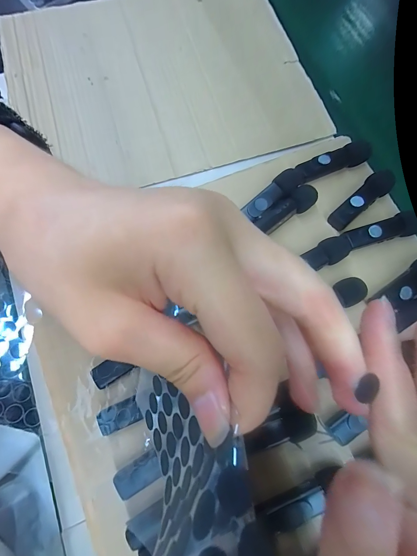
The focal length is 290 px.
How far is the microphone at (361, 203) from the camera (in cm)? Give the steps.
Edge pixels: (330, 225), (392, 173)
Actual size parallel to the image plane ≈ 6.5 cm
Size in pixels = √((392 - 330)² + (225 - 173)²) = 81 px
Depth = focal length × actual size / size in pixels = 290 × 6.5 / 81 = 23.3 cm
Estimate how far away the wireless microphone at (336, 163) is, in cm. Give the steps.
Edge pixels: (301, 175), (370, 146)
Actual size parallel to the image plane ≈ 6.3 cm
Size in pixels = √((370 - 301)² + (175 - 146)²) = 75 px
Depth = focal length × actual size / size in pixels = 290 × 6.3 / 75 = 24.4 cm
